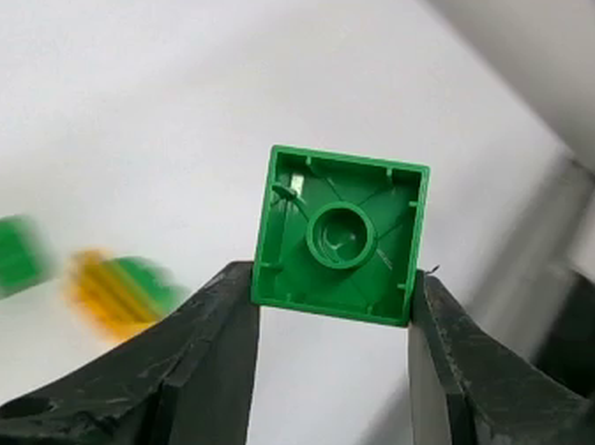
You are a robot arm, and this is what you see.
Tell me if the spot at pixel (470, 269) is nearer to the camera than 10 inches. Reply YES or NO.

NO.

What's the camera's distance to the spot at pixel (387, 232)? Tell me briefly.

The spot at pixel (387, 232) sits 5.5 inches from the camera.

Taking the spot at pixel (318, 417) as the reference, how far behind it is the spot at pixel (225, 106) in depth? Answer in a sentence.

Measured from the camera, the spot at pixel (225, 106) sits behind the spot at pixel (318, 417) by 3.6 inches.

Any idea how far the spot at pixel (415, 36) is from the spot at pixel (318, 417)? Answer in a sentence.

The spot at pixel (415, 36) and the spot at pixel (318, 417) sit about 16.6 inches from each other.

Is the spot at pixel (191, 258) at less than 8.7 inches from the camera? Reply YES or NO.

NO.

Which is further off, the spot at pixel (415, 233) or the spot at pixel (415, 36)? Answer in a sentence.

Checking the spot at pixel (415, 233) against the spot at pixel (415, 36), the farther from the camera turns out to be the spot at pixel (415, 36).

